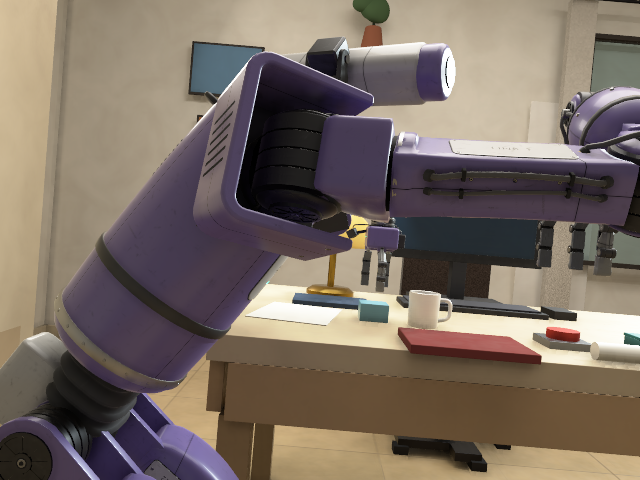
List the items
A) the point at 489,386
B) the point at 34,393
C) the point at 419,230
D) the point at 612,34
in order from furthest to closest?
the point at 612,34 > the point at 419,230 > the point at 489,386 > the point at 34,393

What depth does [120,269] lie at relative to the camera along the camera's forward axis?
69.1 cm

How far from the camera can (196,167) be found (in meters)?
0.695

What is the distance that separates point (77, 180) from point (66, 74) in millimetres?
820

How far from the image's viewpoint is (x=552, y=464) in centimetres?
257.2

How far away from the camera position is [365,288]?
165.59 inches

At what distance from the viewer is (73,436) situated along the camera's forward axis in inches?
27.69

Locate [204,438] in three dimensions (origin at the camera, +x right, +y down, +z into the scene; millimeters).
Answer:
(-540, 928, 2528)

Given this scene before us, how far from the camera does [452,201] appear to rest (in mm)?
547

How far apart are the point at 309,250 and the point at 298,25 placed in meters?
3.937

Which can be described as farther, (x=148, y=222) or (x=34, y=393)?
(x=34, y=393)

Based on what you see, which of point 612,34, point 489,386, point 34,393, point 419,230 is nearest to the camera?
point 34,393

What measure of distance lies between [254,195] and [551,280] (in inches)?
151.77

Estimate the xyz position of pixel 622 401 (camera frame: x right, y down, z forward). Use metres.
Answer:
(0.662, 0.353, 1.183)

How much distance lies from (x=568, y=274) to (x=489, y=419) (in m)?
3.173

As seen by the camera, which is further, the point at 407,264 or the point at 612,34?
the point at 612,34

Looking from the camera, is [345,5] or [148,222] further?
[345,5]

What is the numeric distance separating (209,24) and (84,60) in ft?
3.297

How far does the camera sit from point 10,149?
2.385 meters

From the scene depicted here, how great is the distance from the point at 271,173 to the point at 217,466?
573 mm

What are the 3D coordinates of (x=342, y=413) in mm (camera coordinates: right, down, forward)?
(49, 381, 1186)

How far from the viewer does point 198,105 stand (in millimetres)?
4177

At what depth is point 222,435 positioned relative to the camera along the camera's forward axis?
1.221 metres
